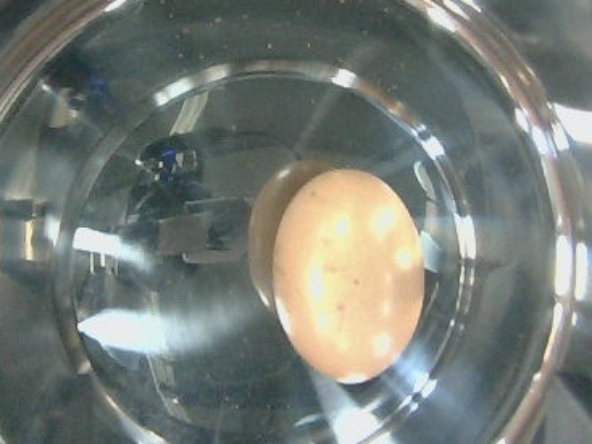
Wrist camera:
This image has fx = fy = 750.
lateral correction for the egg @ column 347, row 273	0.5 inches right.
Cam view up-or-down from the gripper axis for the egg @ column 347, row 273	Up.
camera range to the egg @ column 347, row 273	8.1 inches.
